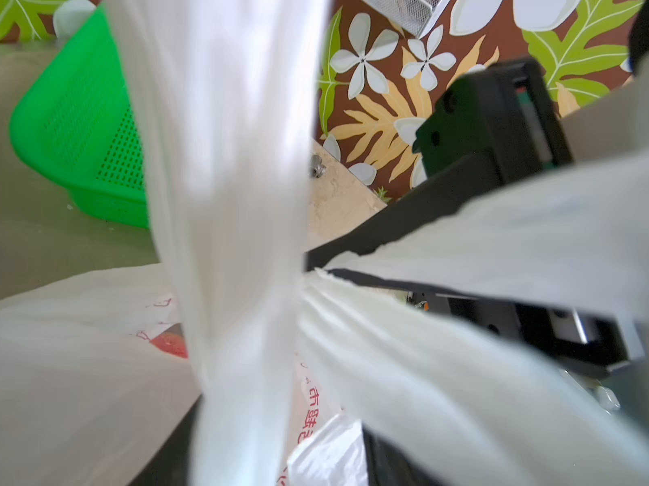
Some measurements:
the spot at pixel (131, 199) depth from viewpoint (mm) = 233
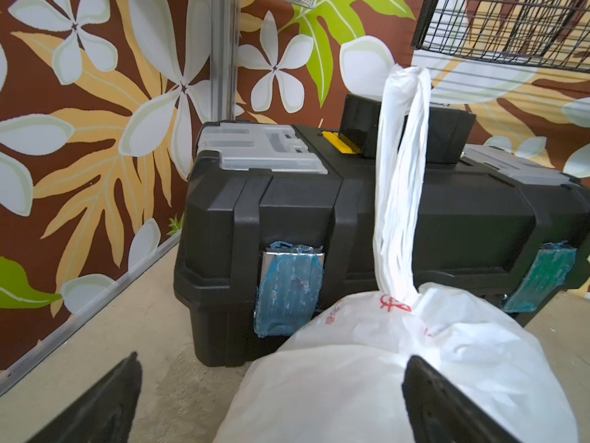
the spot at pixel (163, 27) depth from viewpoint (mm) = 332
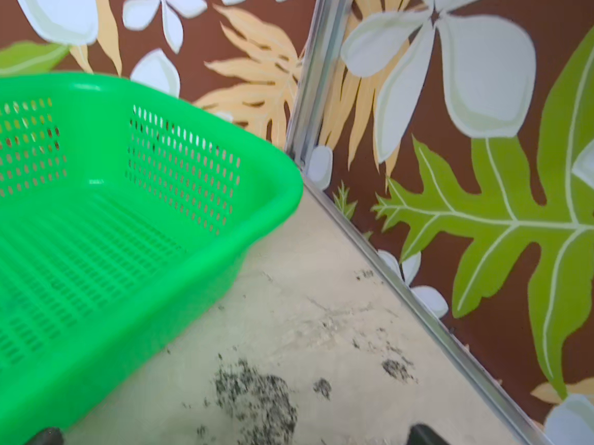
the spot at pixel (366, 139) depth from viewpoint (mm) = 468
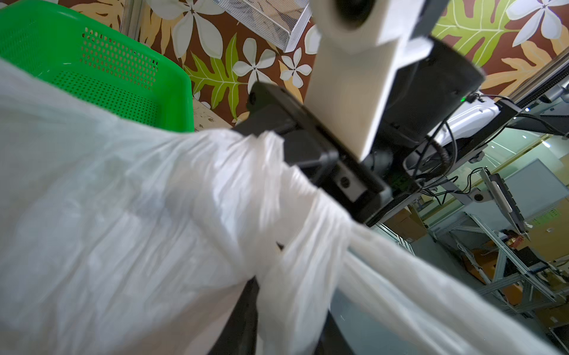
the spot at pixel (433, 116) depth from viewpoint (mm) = 136
